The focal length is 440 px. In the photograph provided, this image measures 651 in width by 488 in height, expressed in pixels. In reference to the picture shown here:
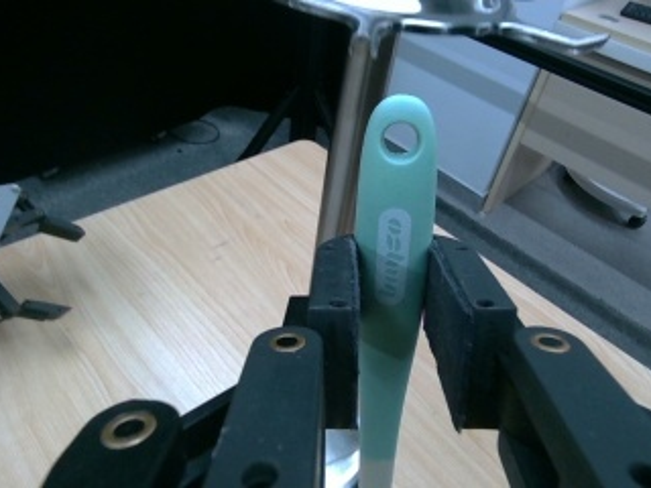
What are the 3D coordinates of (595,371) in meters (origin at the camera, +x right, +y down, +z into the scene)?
(0.038, 0.018, 0.060)

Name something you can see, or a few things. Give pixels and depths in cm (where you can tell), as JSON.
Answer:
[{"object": "hook", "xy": [534, 35]}, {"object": "pole", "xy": [350, 131], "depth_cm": 17.0}, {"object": "teal handle", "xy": [391, 245], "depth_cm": 10.0}]

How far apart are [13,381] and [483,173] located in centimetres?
153.9

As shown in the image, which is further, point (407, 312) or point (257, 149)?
point (257, 149)

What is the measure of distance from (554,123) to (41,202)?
5.560 ft

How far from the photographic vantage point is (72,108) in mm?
1442

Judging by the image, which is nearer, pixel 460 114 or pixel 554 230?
pixel 460 114

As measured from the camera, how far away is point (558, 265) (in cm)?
154.6

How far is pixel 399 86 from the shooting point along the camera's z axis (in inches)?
67.86

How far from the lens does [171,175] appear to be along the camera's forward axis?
1.68 m

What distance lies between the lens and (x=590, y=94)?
4.212 feet

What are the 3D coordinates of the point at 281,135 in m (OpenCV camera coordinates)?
(-0.201, -0.509, 2.083)

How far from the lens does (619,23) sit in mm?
1212

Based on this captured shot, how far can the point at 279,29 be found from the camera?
191.4 cm

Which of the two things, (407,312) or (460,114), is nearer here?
(407,312)

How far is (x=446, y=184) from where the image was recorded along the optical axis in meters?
1.77

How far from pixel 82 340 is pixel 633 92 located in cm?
111.5

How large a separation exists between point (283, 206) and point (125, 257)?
22.5 centimetres
